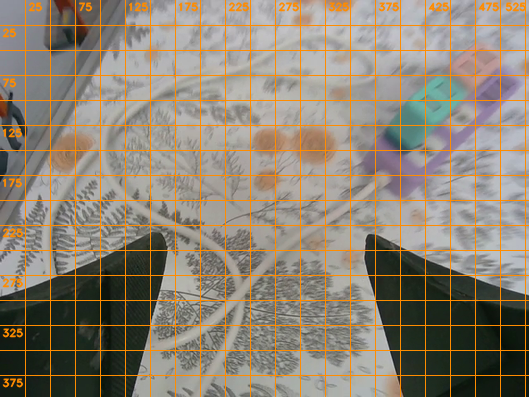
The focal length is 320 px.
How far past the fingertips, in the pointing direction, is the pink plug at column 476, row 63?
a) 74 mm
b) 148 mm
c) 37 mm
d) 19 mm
b

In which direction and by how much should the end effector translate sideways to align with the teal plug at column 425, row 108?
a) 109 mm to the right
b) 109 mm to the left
a

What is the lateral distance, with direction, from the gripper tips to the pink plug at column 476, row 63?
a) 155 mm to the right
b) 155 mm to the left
a

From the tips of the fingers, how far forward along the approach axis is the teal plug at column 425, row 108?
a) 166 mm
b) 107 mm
b

